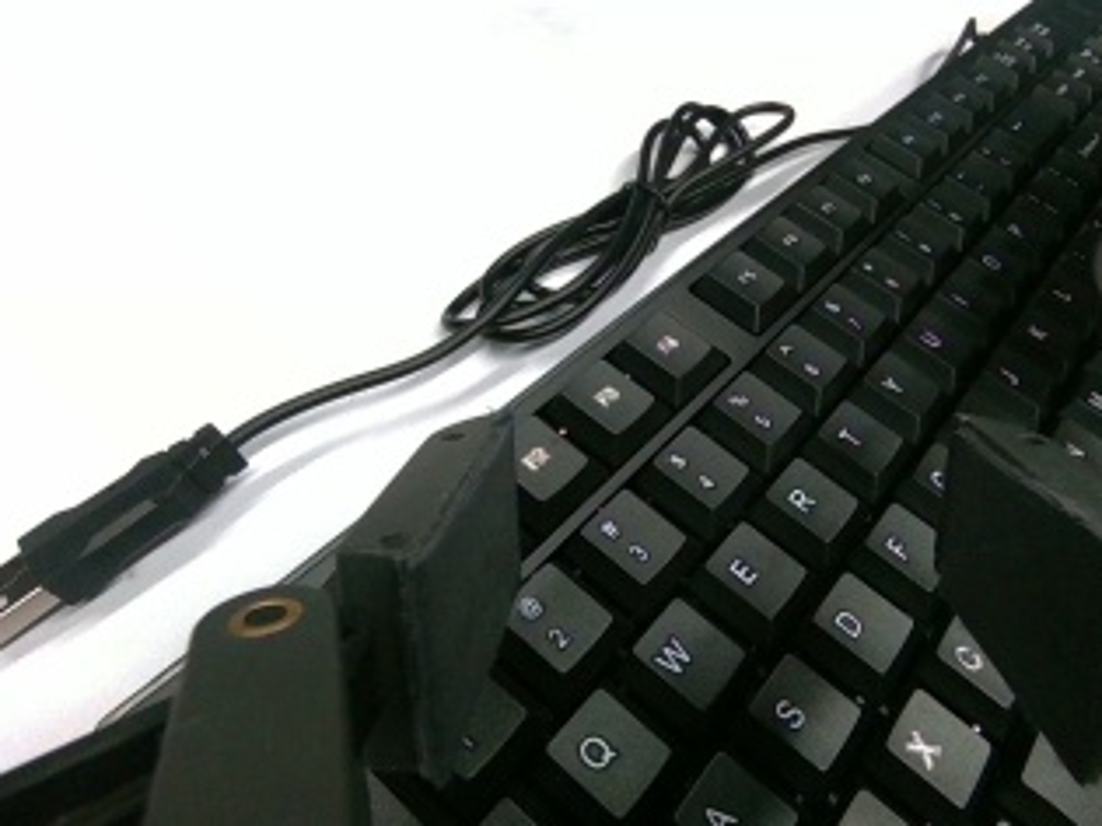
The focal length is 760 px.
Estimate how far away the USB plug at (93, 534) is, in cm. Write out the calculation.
True size ≈ 1.3 cm
Edges: (76, 508), (119, 572)
Size in the image = √((119 - 76)² + (572 - 508)²) = 77 px
Distance from the camera = focal length · true size / size in the image = 760 · 1.3 / 77 = 12.8 cm
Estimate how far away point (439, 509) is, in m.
0.073
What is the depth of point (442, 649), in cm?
7.1
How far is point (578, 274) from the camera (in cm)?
18.1
